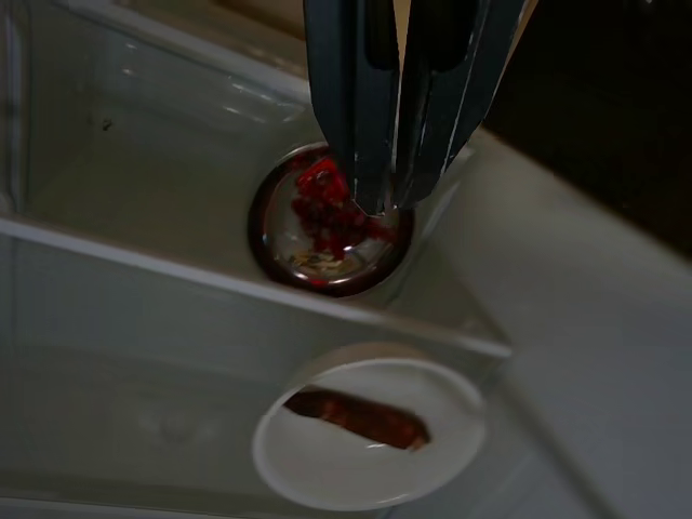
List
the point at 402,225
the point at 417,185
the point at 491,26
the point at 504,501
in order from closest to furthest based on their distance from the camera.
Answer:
the point at 491,26
the point at 417,185
the point at 504,501
the point at 402,225

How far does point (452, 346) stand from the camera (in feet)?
0.954

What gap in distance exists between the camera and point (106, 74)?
1.318 ft

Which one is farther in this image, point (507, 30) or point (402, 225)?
point (402, 225)

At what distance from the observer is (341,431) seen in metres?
0.293

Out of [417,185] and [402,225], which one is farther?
[402,225]

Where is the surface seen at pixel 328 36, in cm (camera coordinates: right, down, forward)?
(-0.3, -3.5, 6.4)

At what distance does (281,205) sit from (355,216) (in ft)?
0.245

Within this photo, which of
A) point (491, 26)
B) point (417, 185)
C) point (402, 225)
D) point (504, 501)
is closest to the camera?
point (491, 26)

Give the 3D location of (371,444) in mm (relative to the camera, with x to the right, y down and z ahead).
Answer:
(17, 124, 297)

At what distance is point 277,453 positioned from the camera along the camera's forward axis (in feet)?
0.884

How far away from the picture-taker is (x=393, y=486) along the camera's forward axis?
29.3 centimetres

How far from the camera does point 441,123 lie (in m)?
0.076

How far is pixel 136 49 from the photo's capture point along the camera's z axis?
15.51 inches

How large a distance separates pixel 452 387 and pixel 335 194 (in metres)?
0.239

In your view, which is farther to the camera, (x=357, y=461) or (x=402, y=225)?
(x=402, y=225)

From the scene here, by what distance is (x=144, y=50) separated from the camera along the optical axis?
0.395m

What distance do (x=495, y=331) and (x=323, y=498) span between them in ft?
0.549

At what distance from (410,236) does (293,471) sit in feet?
0.762

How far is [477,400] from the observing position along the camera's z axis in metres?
0.245

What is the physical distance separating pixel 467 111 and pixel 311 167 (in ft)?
1.142

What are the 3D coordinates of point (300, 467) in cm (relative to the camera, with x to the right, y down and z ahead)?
(-3.0, 13.1, 27.9)

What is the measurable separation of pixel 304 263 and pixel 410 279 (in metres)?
0.122
